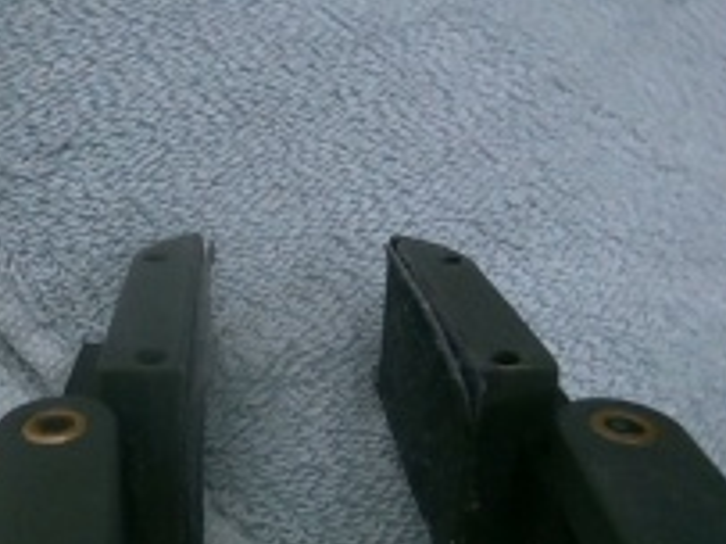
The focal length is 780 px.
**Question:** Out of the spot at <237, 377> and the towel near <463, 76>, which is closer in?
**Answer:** the spot at <237, 377>

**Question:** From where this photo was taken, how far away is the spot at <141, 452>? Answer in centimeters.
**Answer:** 7.1 centimeters

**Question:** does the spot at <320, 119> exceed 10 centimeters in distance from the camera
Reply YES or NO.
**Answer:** YES

